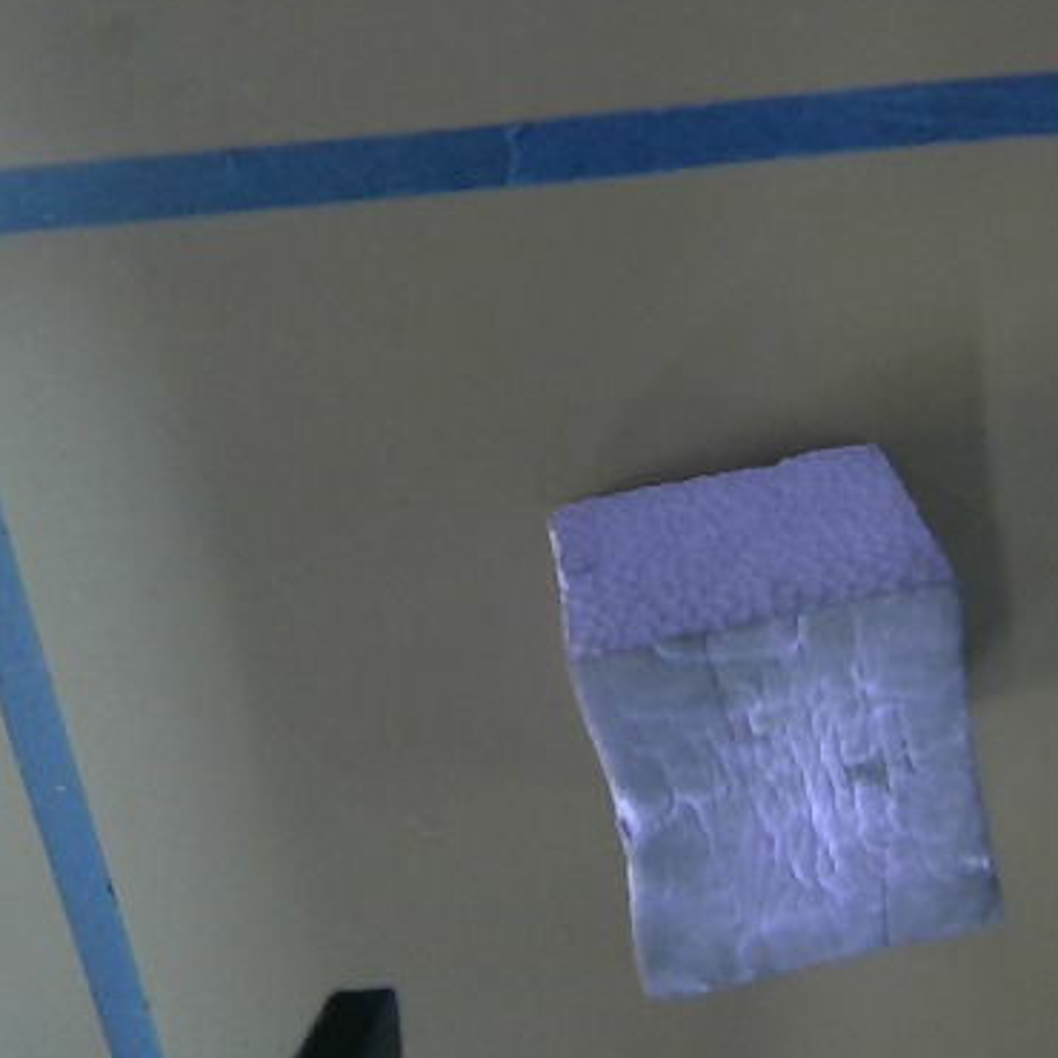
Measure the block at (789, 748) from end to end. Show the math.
Real size ~ 8.1 cm
Edge pixels: (727, 473), (837, 956)
Size in pixels = sqrt((837 - 727)**2 + (956 - 473)**2) = 495 px
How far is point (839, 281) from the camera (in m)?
0.23
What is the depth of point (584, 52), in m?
0.21
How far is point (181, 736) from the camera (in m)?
0.24
